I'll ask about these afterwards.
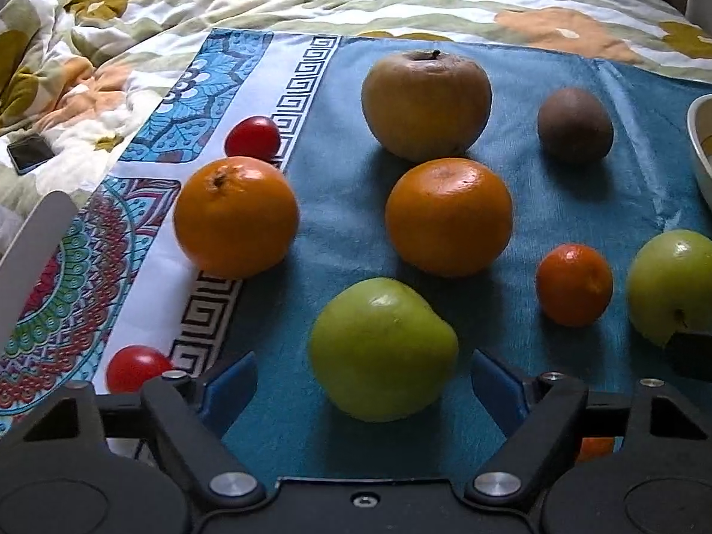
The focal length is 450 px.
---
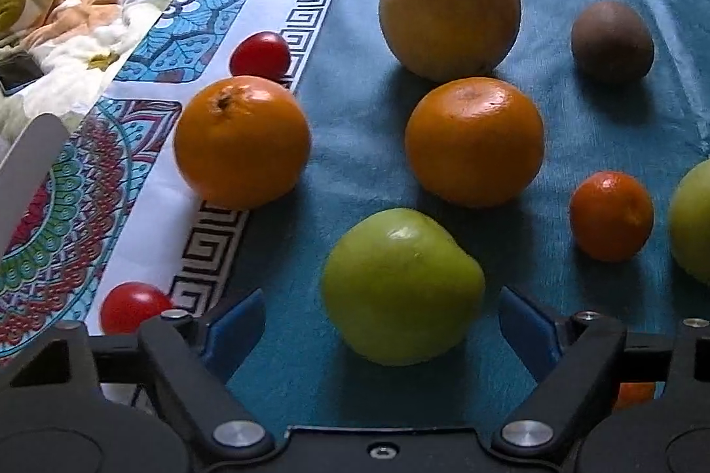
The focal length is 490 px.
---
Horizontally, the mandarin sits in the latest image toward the right.
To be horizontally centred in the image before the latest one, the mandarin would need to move left.
